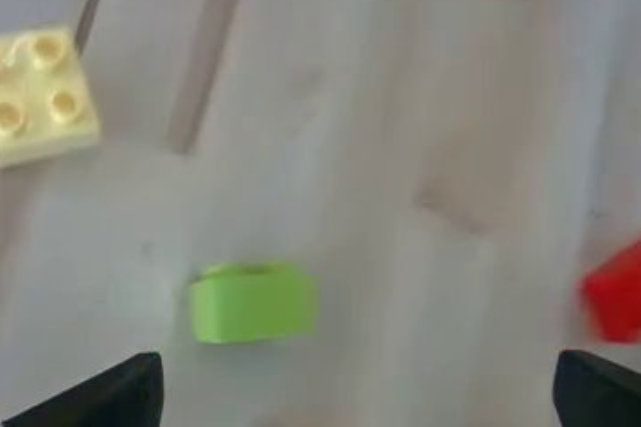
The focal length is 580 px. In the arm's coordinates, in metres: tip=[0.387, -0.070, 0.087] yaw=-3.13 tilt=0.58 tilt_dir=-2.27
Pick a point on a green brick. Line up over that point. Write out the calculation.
Green brick: pixel (254, 300)
Going straight down, the gripper lands at: (229, 350)
Gap right in the image ≈ -0.001 m
Gap up in the image ≈ 0.016 m
Image right, in the arm's axes = (cos(yaw), sin(yaw)) = (cos(-3.13), sin(-3.13)) = (-1.000, -0.012)
Image up, in the arm's axes = (-sin(yaw), cos(yaw)) = (0.012, -1.000)
Move = gap right · image right + gap up · image up = -0.001 · (-1.000, -0.012) + 0.016 · (0.012, -1.000) = (0.001, -0.016) m
New position = tip + move = (0.387, -0.070) + (0.001, -0.016) = (0.388, -0.086) m
Distance to move = √(0.001² + (-0.016)²) = 0.016 m
Lined up before the move (within 0.02 m)? 0.016 < 0.02, so yes
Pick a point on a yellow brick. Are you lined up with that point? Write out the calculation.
Yellow brick: pixel (27, 95)
Going straight down, the gripper lands at: (229, 350)
Gap right in the image ≈ -0.064 m
Gap up in the image ≈ 0.073 m
Image right, in the arm's axes = (cos(yaw), sin(yaw)) = (cos(-3.13), sin(-3.13)) = (-1.000, -0.012)
Image up, in the arm's axes = (-sin(yaw), cos(yaw)) = (0.012, -1.000)
Move = gap right · image right + gap up · image up = -0.064 · (-1.000, -0.012) + 0.073 · (0.012, -1.000) = (0.065, -0.072) m
New position = tip + move = (0.387, -0.070) + (0.065, -0.072) = (0.452, -0.142) m
Distance to move = √(0.065² + (-0.072)²) = 0.097 m
Lined up (within 0.02 m)? 0.097 ≥ 0.02, so no
